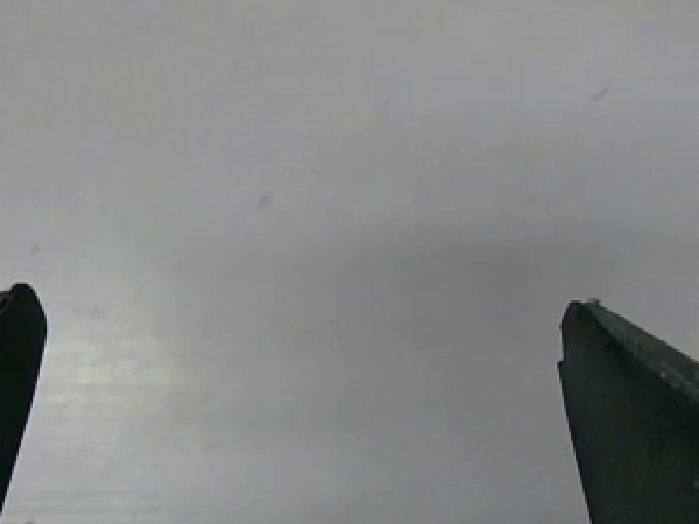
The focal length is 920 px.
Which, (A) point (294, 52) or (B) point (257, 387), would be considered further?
(A) point (294, 52)

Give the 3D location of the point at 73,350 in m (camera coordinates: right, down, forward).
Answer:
(-0.097, 0.031, 0.322)

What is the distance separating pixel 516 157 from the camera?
35.3 cm

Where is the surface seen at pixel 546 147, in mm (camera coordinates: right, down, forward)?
(77, -45, 355)

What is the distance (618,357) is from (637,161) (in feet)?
0.83

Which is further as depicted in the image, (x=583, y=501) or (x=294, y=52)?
(x=294, y=52)

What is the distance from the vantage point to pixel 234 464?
318 mm

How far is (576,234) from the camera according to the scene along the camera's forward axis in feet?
1.14

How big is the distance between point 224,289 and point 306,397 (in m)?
0.05

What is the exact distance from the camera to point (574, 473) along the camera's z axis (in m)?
0.33

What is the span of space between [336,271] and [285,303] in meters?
0.02

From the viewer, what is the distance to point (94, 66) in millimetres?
349

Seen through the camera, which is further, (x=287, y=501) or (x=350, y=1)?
(x=350, y=1)

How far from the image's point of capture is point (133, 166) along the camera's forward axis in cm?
34.0

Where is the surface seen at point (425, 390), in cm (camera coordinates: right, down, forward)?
(2.7, 4.5, 32.9)

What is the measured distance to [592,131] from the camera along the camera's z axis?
0.36 metres

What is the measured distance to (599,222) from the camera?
350 millimetres

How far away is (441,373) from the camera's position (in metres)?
0.33

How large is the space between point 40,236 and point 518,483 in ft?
0.63

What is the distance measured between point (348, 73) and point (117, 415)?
155mm

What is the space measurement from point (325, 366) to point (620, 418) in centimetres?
21.3
